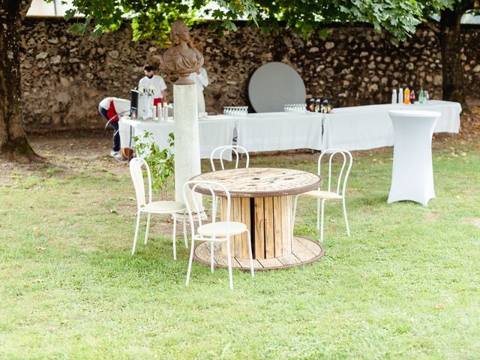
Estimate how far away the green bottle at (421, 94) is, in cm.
1130.1
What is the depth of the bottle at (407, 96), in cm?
1126.6
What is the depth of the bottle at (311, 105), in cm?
1036.3
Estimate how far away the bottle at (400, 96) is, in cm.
1135.9
